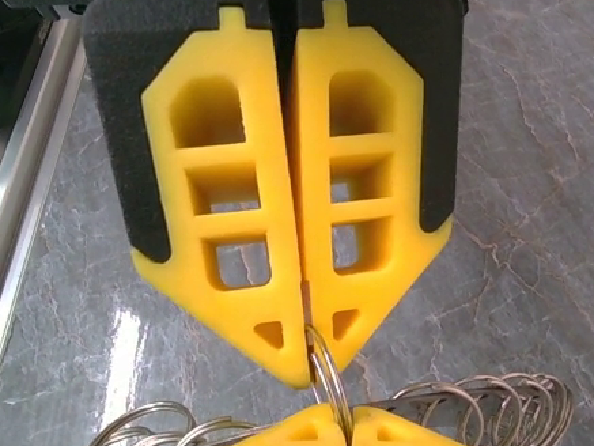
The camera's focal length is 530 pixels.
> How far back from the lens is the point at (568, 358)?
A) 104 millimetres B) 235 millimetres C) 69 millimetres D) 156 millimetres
B)
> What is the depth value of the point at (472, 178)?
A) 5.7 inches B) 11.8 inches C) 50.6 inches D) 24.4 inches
B)
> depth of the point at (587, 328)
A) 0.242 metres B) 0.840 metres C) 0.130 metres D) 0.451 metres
A)
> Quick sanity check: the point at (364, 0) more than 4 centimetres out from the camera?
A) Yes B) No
A)
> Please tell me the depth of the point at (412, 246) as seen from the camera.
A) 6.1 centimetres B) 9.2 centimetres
B)
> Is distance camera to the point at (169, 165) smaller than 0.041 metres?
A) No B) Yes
A)
